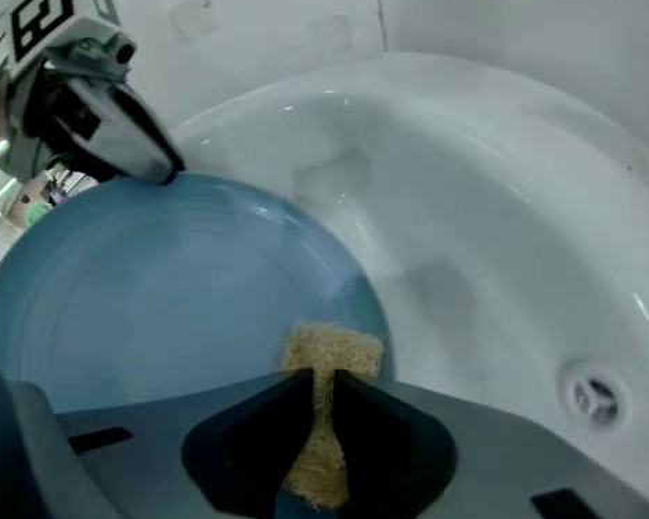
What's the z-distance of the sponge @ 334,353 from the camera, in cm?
11.5 cm.
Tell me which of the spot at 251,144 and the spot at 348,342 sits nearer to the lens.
The spot at 348,342.
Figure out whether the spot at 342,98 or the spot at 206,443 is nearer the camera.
The spot at 206,443.
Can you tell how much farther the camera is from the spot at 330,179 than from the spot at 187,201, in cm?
5.6 cm.
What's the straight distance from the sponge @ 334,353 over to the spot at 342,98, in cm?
18.6 cm.
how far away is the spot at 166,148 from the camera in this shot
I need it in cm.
13.0 cm.
